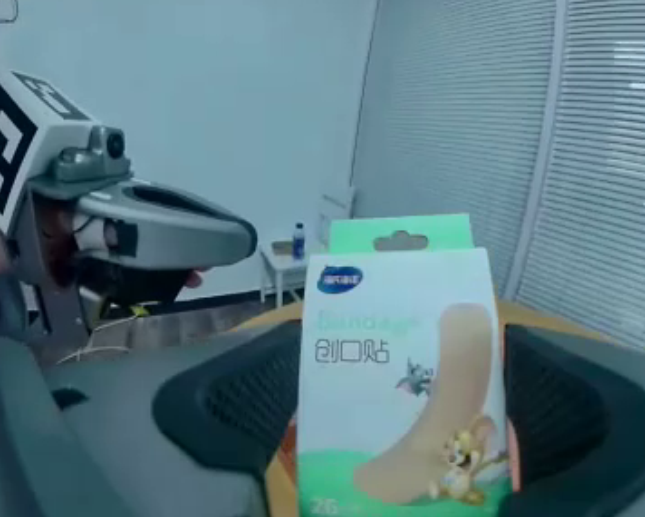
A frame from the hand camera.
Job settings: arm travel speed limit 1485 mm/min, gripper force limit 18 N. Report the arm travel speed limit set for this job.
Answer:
1485 mm/min
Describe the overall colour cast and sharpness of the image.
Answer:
Bluish-green tint, slightly blurry
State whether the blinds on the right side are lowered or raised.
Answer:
The blinds are lowered.
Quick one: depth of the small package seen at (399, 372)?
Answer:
8.3 cm.
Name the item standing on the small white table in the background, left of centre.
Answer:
A bottle with a dark cap
